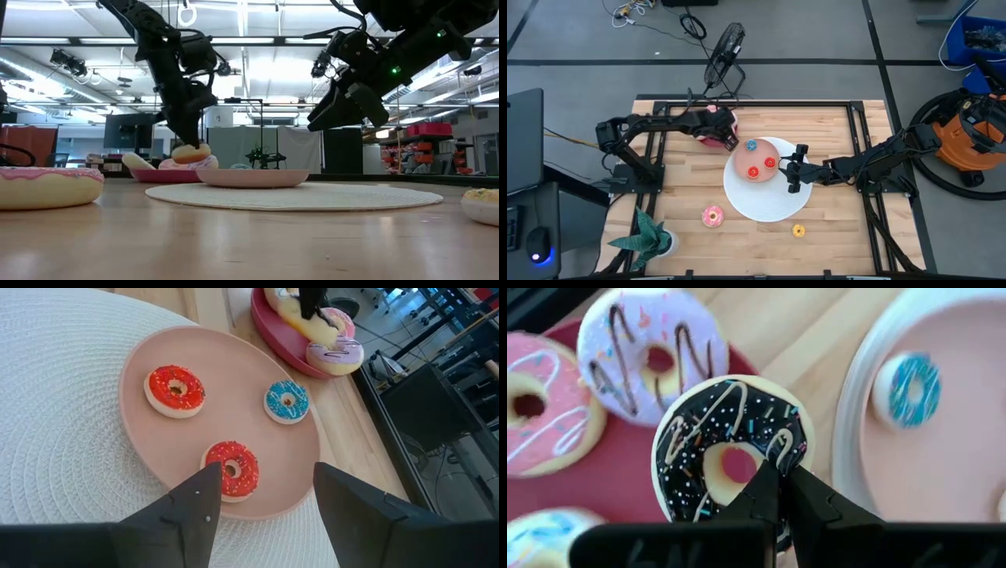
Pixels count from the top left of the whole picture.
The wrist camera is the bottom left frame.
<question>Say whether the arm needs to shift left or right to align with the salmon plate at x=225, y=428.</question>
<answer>left</answer>
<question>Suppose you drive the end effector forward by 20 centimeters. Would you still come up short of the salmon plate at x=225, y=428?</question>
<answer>no</answer>
